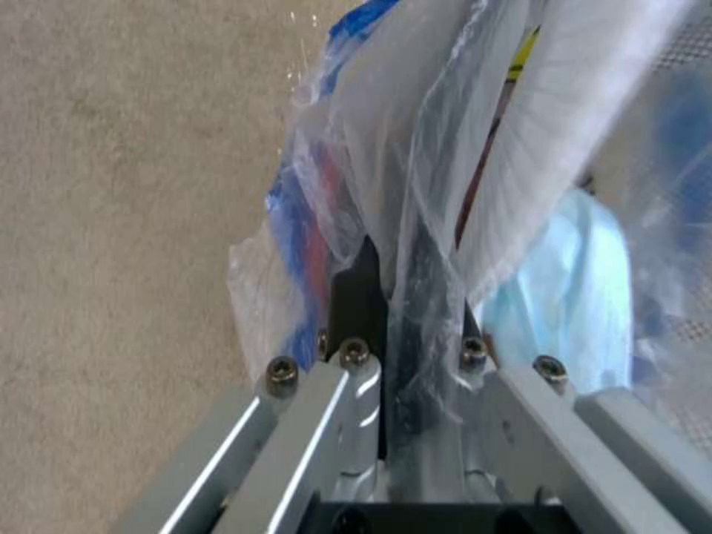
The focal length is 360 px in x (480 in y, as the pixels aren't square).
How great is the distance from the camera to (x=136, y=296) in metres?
0.398

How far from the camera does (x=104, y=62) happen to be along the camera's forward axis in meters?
0.388

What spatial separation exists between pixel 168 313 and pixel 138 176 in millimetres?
118

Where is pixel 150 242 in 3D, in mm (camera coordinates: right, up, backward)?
(-229, 21, -403)

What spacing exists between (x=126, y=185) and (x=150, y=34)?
0.426ft

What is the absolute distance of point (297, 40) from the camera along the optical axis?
0.452 m

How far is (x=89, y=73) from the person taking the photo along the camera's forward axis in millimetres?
384

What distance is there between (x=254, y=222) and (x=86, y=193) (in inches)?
6.90

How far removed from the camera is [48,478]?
1.203 feet

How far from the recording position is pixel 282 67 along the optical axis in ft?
1.460

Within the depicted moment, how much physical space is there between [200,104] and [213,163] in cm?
5.3

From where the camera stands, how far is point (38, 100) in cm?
37.0

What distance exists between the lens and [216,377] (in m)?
0.423

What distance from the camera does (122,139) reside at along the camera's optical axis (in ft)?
1.288

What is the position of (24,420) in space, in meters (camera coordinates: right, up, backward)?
(-0.333, -0.116, -0.362)

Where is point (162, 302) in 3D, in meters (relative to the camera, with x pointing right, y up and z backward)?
(-0.217, -0.030, -0.408)

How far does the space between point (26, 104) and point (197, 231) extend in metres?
0.187

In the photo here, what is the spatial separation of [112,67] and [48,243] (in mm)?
156
